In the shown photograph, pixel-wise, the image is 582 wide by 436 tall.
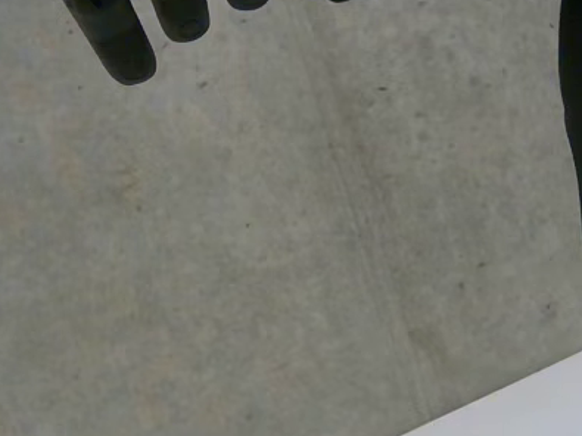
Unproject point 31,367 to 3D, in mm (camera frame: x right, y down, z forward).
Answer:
(-279, 163, 664)

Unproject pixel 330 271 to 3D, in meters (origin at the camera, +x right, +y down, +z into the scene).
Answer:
(0.050, 0.066, 0.713)

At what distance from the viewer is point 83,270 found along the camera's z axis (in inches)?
26.42

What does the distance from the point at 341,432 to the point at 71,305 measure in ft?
1.149

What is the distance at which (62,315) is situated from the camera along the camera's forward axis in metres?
0.668

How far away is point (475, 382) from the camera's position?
74.3cm

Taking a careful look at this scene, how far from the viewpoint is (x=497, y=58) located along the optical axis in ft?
2.441

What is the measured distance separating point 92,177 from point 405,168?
1.212 ft

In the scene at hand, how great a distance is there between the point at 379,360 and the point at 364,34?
410mm

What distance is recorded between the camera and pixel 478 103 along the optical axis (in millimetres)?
740

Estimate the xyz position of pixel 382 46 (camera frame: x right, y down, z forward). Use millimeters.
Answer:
(116, -217, 720)

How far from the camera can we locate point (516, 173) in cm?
75.0

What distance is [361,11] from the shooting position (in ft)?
2.348

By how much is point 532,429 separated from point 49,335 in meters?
0.557

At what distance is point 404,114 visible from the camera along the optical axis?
0.725 m

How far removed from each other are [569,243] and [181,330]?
52.4 centimetres

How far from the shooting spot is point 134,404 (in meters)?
0.680

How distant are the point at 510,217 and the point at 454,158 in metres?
0.113
